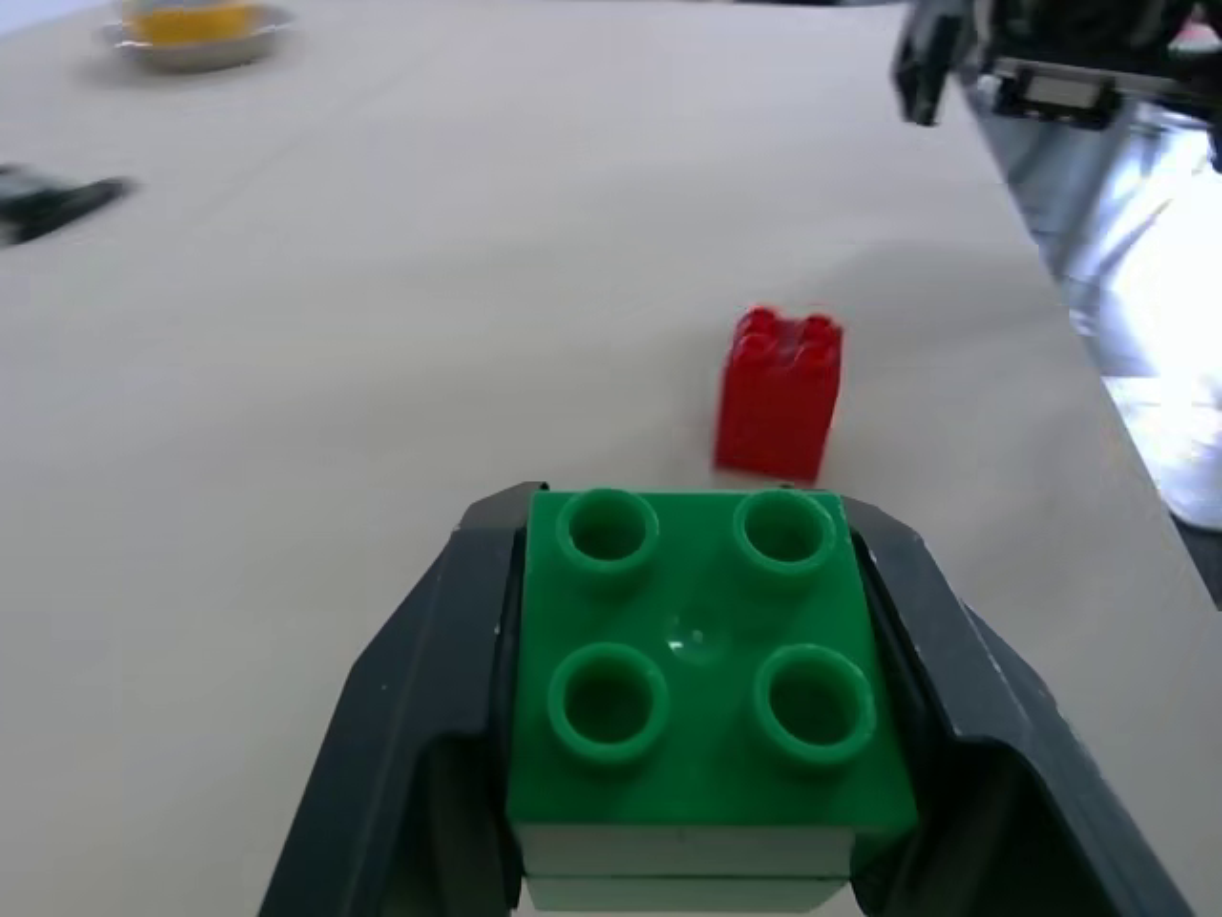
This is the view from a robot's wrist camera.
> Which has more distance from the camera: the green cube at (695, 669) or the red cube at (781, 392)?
The red cube is more distant.
